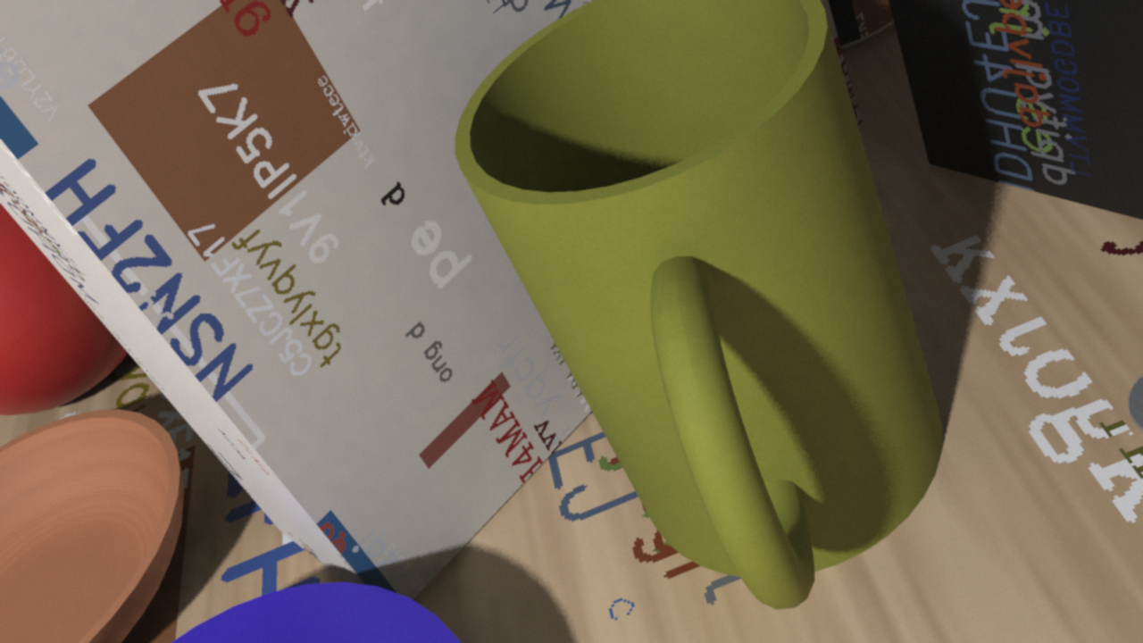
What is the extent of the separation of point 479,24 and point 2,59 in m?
0.096

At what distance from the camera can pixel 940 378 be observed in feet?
0.914

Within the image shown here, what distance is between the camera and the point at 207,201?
0.228 m

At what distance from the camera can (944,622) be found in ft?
0.771

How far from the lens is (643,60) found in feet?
0.822

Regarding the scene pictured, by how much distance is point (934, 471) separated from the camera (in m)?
0.259

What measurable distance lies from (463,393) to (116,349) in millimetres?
164

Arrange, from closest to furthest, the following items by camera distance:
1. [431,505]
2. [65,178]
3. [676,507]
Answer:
[65,178]
[676,507]
[431,505]

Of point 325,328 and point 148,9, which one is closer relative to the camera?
point 148,9

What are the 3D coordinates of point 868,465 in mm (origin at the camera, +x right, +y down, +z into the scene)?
(58, 28, 241)

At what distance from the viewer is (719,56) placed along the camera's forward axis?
24.7 centimetres

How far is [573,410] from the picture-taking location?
308mm

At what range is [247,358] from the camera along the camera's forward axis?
9.56 inches

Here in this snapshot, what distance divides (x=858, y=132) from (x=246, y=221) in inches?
4.49

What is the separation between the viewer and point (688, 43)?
0.247 metres

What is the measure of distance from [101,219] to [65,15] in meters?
0.035

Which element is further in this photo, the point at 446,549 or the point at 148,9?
the point at 446,549

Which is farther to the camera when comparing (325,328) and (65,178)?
(325,328)

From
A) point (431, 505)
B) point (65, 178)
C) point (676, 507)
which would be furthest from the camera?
point (431, 505)

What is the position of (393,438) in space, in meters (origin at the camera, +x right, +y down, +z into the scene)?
(-0.039, 0.026, 0.272)

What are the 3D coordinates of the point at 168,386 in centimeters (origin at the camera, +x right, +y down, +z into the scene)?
(-8.9, 1.4, 27.5)

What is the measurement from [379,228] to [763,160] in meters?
0.092

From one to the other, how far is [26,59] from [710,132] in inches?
5.20
